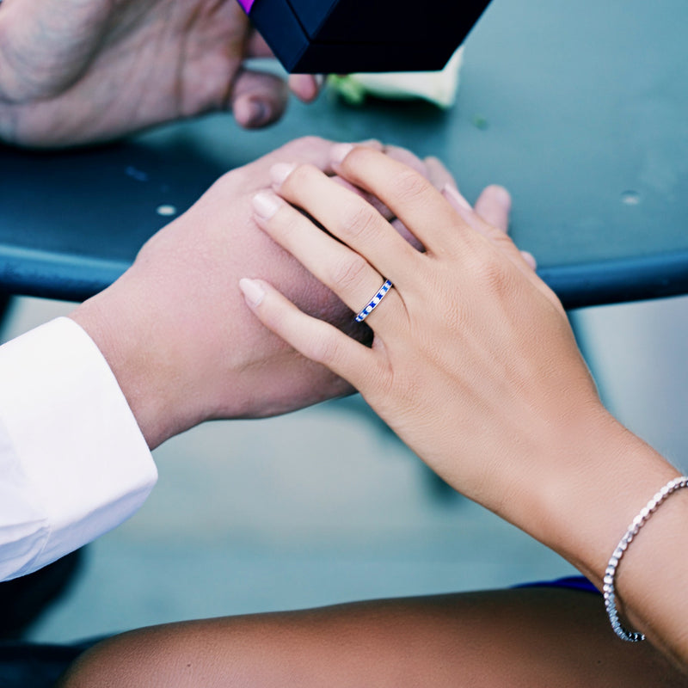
How long is the eternity ring located at (x=374, y=301) in reality? 1.8 cm
